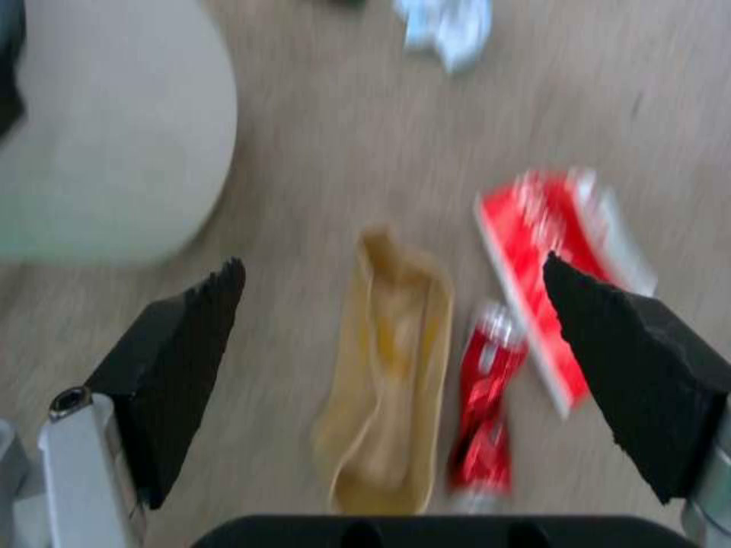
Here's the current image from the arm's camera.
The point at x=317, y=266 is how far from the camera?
I'd say 383 mm.
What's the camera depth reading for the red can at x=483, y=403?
Around 312 mm.
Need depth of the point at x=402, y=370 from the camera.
The depth is 351 mm.
